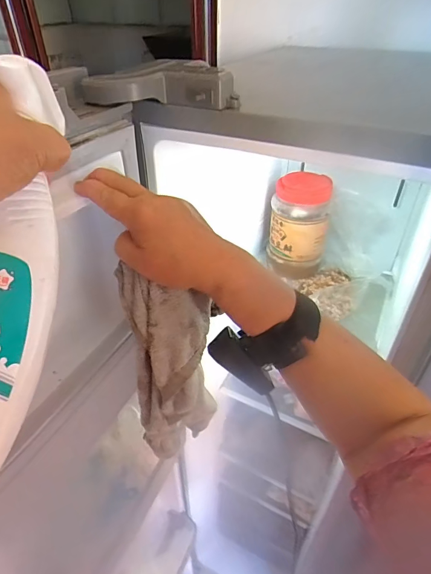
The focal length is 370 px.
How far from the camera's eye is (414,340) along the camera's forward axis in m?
0.527

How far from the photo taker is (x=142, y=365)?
0.390 meters

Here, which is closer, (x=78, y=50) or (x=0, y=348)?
(x=0, y=348)

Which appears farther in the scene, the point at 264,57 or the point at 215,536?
the point at 215,536

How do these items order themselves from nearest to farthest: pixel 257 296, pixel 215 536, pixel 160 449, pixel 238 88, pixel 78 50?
pixel 257 296 → pixel 160 449 → pixel 238 88 → pixel 215 536 → pixel 78 50

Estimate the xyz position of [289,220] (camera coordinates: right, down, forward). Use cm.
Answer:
(14.9, -13.3, 74.7)

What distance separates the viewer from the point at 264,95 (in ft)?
3.217

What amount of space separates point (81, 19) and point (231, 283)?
77.71 inches

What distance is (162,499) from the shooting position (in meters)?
0.971

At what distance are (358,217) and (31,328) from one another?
0.716m

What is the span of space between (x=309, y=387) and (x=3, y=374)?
232mm

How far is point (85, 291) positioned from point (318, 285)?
49.9 centimetres

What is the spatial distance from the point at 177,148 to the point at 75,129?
23.25 inches

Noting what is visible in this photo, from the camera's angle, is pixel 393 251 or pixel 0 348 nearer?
pixel 0 348

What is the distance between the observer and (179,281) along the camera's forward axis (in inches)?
12.55

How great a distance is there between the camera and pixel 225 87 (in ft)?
1.296

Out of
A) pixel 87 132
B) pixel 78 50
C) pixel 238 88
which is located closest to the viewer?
pixel 87 132

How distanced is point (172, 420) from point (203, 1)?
3.326ft

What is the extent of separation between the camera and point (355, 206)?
29.90 inches

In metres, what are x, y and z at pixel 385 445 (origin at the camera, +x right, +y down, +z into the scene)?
(0.130, 0.121, 0.285)

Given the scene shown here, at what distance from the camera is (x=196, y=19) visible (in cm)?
98.0

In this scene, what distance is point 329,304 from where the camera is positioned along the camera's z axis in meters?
0.752

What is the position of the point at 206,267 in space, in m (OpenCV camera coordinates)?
(-0.007, -0.016, 0.305)
